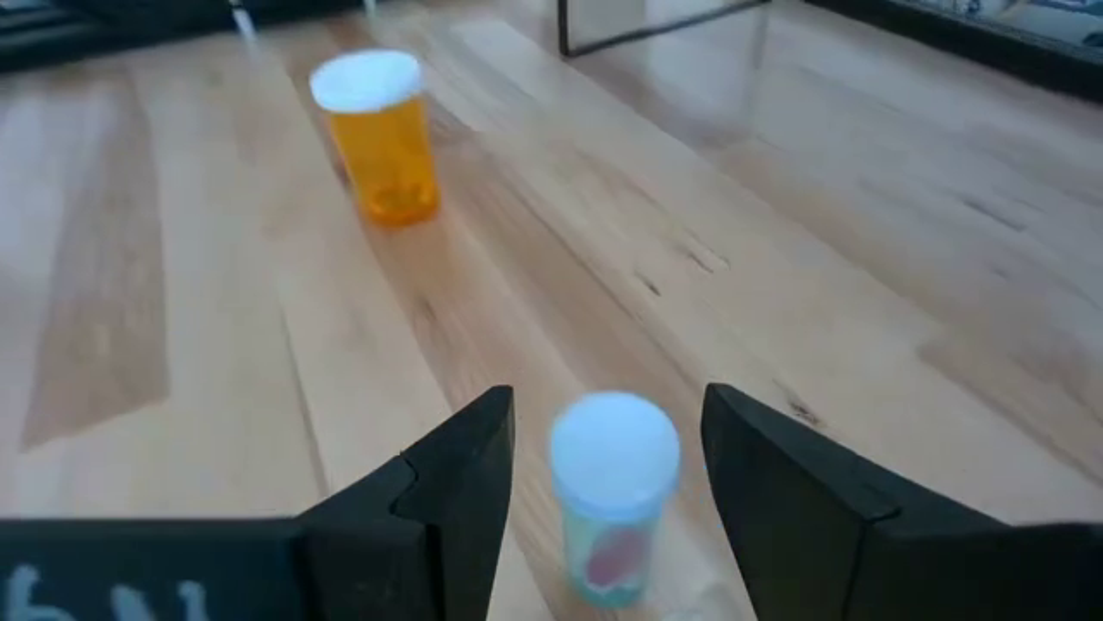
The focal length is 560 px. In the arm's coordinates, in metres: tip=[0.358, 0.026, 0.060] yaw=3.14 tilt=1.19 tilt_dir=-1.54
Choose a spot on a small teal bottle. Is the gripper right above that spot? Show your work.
Small teal bottle: pixel (612, 494)
Going straight down, the gripper lands at: (612, 427)
Offset right in the picture ≈ -0.001 m
Offset up in the picture ≈ -0.014 m
Picture right, in the arm's axes = (cos(yaw), sin(yaw)) = (cos(3.14), sin(3.14)) = (-1.000, 0.002)
Picture up, in the arm's axes = (-sin(yaw), cos(yaw)) = (-0.002, -1.000)
Move = offset right × picture right + offset up × picture up = -0.001 × (-1.000, 0.002) + (-0.014) × (-0.002, -1.000) = (0.001, 0.014) m
Target = tip + move = (0.358, 0.026) + (0.001, 0.014) = (0.359, 0.040) m
Length of the move = √(0.001² + 0.014²) = 0.014 m
Lined up (within 0.02 m)? 0.014 < 0.02, so yes
